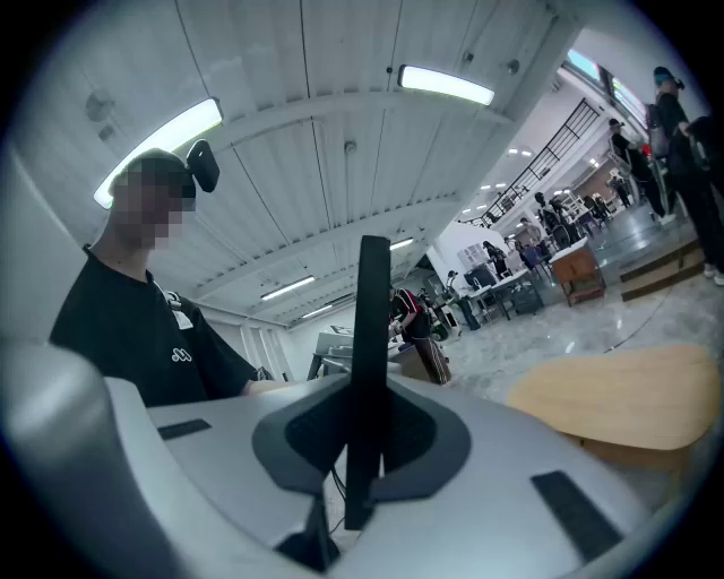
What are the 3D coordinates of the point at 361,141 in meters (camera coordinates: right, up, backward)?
(-0.034, 1.538, -1.434)

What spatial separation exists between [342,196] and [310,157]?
70.7cm

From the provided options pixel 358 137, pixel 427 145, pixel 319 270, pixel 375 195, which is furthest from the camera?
pixel 319 270

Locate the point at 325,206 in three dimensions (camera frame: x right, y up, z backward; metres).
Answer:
(-0.520, 1.117, -2.091)

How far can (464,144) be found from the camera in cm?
180.3

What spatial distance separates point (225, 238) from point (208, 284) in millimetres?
1014

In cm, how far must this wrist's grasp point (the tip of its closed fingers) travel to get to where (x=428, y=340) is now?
206.1

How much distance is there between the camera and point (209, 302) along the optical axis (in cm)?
246.0

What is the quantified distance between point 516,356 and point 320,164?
313.8 cm

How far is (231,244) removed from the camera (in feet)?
6.07

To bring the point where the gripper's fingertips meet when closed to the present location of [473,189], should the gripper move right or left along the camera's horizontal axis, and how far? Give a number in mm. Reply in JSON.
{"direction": "right", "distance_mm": 2091}

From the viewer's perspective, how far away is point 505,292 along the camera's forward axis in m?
2.97

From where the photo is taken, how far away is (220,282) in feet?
7.17

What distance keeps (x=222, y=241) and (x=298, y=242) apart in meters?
1.08

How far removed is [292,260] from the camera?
9.314ft

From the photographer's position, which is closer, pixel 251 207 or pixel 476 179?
pixel 251 207

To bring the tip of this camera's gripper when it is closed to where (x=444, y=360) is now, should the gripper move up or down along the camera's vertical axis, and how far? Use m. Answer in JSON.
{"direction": "down", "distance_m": 0.834}

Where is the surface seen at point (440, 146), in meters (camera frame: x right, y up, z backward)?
(1.013, 1.934, -1.771)

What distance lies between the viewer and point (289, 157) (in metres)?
1.29

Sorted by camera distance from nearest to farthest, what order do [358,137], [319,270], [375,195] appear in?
1. [358,137]
2. [375,195]
3. [319,270]

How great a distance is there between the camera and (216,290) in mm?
2190

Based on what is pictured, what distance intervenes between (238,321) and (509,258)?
6.18 m

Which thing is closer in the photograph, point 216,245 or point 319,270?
point 216,245

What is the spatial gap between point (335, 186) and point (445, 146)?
1.61 metres

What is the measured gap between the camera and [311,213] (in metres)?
2.09

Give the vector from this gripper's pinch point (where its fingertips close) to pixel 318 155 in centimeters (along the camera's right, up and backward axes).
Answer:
(-45.1, 139.6, -129.7)
